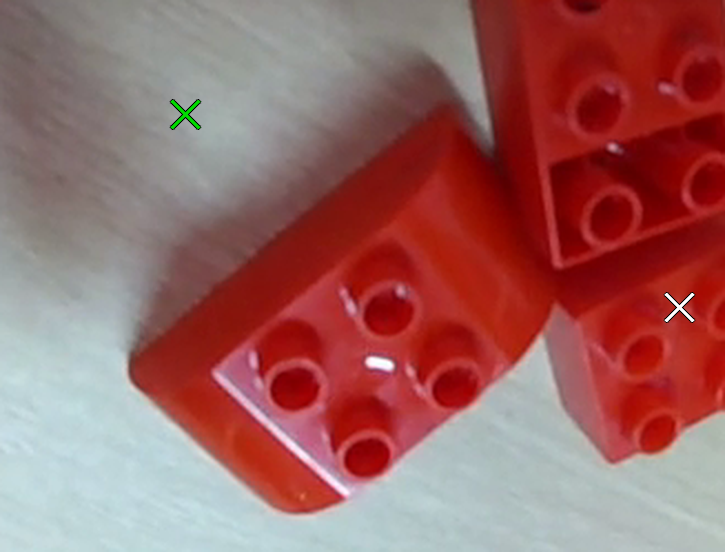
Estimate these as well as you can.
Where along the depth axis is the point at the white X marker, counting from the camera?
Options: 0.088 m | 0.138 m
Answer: 0.138 m
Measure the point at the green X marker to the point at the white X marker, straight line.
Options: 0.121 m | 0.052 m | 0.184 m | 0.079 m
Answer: 0.079 m
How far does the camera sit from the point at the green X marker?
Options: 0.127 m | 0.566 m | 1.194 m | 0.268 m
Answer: 0.127 m
